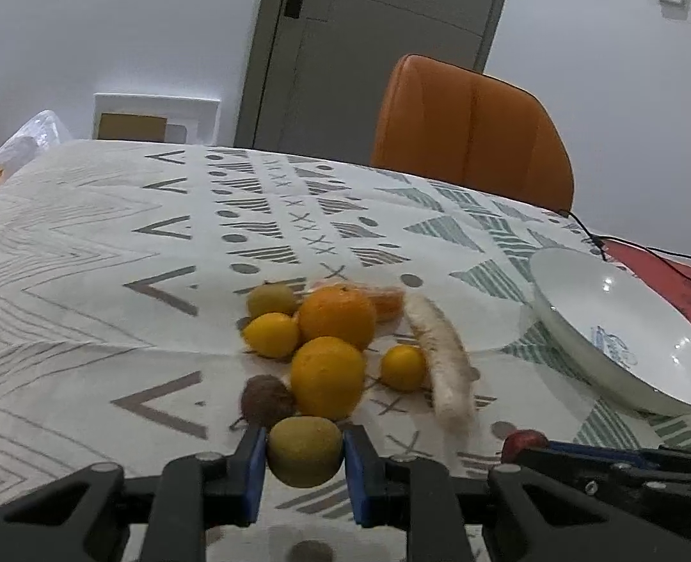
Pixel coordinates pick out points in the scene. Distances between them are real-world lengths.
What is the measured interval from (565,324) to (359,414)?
156mm

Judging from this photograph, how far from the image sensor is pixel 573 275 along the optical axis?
0.395m

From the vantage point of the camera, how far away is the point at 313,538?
16.0cm

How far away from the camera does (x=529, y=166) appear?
2.949ft

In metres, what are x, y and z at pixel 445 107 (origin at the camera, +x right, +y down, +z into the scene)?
(0.183, -0.314, 0.812)

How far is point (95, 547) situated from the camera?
63mm

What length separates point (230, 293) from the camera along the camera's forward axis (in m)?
0.272

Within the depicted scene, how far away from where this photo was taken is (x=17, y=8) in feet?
3.764

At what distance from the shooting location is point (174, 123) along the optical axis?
1529 mm

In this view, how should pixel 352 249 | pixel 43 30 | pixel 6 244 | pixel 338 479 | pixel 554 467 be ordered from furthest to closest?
pixel 43 30, pixel 352 249, pixel 6 244, pixel 338 479, pixel 554 467

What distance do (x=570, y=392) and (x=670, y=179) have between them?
96.9 centimetres

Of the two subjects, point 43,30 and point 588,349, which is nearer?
point 588,349

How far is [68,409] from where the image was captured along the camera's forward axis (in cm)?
17.5

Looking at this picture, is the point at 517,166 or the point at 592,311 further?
the point at 517,166

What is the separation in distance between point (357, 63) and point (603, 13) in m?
0.878

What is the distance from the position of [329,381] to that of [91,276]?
159 mm

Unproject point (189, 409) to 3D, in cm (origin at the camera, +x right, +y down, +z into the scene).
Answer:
(-6.9, 5.6, 19.8)
